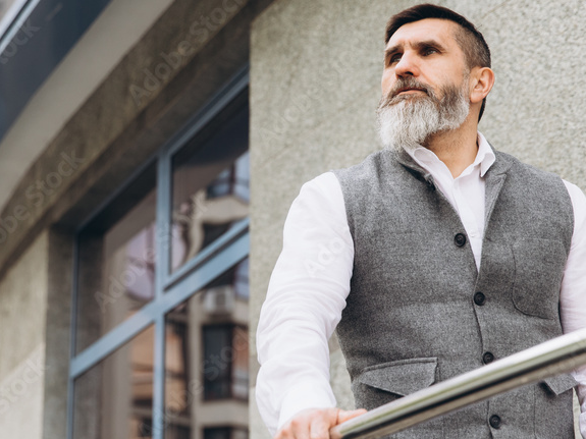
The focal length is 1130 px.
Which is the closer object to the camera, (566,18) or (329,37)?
(566,18)

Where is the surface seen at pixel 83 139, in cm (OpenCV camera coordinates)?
(-145, -56, 777)

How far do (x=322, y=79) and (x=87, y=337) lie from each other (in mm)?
3846

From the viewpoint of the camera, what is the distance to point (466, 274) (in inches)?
92.9

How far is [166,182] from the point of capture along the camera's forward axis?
720 centimetres

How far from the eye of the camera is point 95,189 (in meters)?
7.75

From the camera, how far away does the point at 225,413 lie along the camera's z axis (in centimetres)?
617

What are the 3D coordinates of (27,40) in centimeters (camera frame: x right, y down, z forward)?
(-156, -105, 659)

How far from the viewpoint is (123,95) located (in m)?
7.18

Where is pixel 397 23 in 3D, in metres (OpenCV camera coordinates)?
(0.25, -0.46, 2.69)

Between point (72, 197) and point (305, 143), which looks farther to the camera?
point (72, 197)

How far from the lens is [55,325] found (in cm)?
817

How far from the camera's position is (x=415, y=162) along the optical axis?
8.23 ft

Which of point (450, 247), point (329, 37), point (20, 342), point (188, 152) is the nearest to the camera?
point (450, 247)

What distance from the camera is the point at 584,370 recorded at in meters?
2.39

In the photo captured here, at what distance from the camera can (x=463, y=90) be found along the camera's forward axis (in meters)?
2.60

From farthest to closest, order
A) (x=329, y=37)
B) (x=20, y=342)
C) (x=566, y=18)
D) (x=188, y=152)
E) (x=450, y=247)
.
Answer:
(x=20, y=342), (x=188, y=152), (x=329, y=37), (x=566, y=18), (x=450, y=247)

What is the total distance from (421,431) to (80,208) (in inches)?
240

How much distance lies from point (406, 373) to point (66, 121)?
6.06 meters

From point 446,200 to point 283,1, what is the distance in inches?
125

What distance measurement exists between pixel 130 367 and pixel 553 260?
525 centimetres

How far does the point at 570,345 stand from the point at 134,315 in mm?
5941
